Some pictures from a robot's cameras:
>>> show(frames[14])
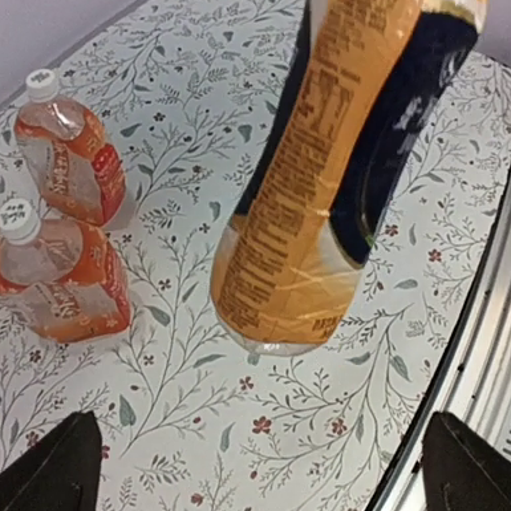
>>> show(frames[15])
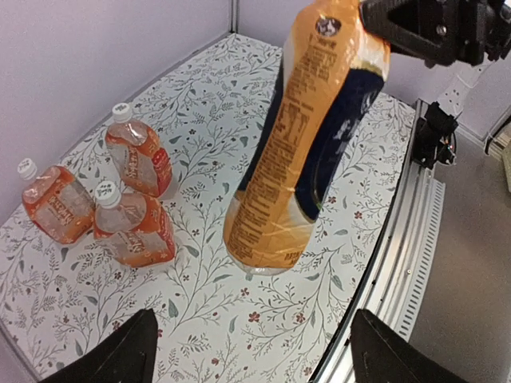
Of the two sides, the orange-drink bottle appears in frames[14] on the left.
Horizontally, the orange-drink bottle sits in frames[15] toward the left.
